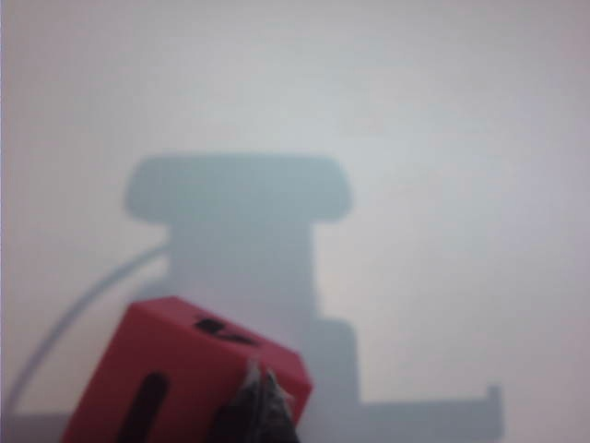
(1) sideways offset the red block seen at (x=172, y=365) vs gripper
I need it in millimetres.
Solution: Left 24 millimetres
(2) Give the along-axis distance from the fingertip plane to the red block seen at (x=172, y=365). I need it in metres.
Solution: About 0.009 metres
